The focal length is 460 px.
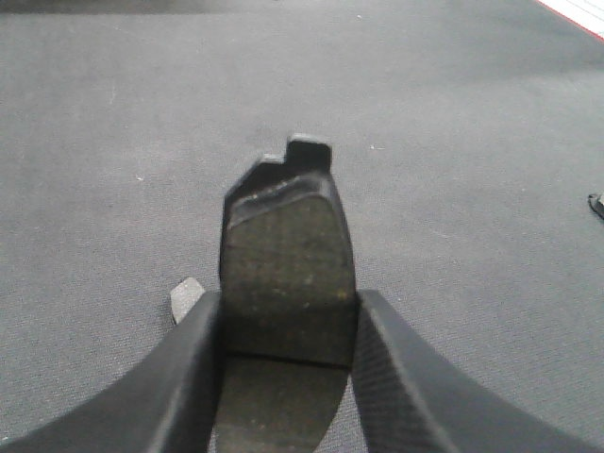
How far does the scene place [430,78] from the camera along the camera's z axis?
728 mm

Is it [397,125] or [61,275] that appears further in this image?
[397,125]

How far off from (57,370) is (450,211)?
39.5 centimetres

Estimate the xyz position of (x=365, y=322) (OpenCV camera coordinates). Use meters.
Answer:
(0.018, 0.028, 0.111)

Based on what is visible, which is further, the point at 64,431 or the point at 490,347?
the point at 490,347

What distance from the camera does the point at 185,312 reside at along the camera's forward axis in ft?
1.201

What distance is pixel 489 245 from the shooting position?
47.2 cm

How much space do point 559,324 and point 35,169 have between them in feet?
1.723

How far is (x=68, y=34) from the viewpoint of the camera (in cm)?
71.5

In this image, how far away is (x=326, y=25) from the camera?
2.745ft

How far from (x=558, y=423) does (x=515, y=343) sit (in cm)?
6.5

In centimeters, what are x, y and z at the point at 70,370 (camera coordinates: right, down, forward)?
(-15.9, 11.8, 33.9)

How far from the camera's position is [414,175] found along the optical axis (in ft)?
1.784

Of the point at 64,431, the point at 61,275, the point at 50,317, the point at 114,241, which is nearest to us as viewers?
the point at 64,431

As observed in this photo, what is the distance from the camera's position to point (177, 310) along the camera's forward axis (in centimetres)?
36.8

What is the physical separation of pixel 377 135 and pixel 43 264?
0.403m

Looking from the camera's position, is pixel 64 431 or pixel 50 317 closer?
pixel 64 431

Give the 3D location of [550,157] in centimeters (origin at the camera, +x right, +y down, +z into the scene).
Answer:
(33.3, -6.3, 59.9)

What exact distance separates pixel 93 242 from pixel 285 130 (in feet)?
0.870

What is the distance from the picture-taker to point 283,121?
59.9cm

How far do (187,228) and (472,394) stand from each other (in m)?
0.391

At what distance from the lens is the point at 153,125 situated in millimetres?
564

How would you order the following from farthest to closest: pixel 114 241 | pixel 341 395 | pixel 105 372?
pixel 114 241 → pixel 105 372 → pixel 341 395
